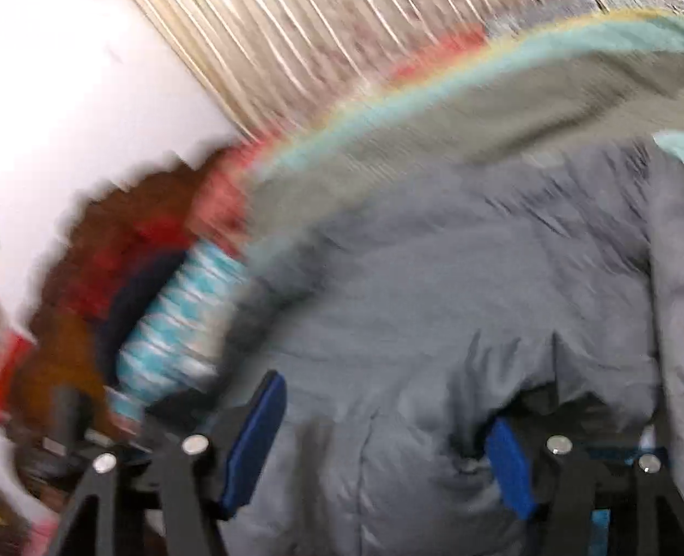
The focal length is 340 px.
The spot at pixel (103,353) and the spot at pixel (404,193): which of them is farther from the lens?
the spot at pixel (103,353)
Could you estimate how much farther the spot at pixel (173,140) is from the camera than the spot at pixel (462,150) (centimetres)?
86.3cm
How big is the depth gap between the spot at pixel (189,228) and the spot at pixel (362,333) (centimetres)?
82.7cm
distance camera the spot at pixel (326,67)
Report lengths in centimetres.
129.3cm
